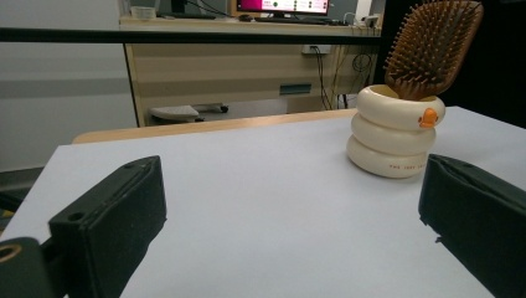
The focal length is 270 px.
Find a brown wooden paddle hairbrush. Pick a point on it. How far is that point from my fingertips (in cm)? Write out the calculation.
Where the fingertips would meet: at (286, 166), depth ≈ 11.4 cm
Brown wooden paddle hairbrush: at (439, 27), depth ≈ 31.9 cm
Ahead = object depth - fingertip depth = 31.9 - 11.4 = 20.5 cm
Right of the fingertips ≈ 20.1 cm
Down from the fingertips ≈ -15.2 cm
Total distance = sqrt(ahead^2 + right^2 + down^2) = sqrt(20.5^2 + 20.1^2 + (-15.2)^2) = 32.5 cm
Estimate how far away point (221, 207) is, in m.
0.274
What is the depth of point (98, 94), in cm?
123.1
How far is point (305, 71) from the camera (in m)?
1.602
